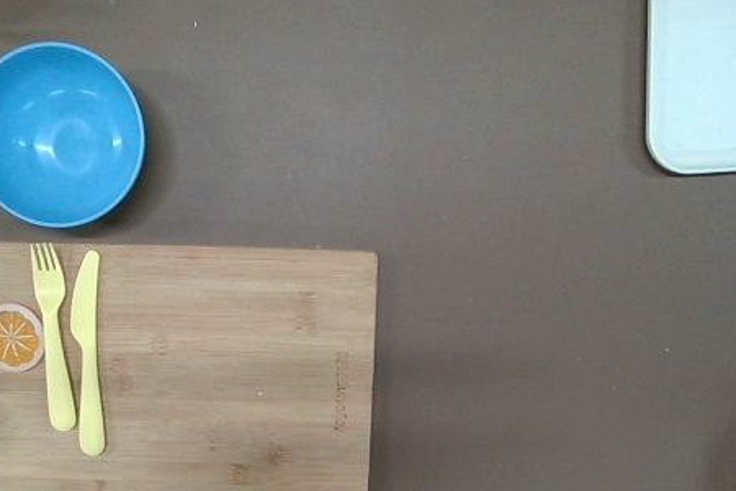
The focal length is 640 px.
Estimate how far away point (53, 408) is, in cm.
53.5
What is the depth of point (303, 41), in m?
0.51
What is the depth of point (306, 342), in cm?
52.6
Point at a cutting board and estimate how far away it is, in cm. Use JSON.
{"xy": [236, 349], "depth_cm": 52.9}
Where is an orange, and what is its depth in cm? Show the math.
Pixel: (10, 328)
Edges: (11, 303), (11, 370)
Apparent size = 370 − 303 = 67 px
Actual size ≈ 5.7 cm
Distance from the camera = focal length × actual size ÷ apparent size = 640 × 5.7 ÷ 67 = 54.4 cm
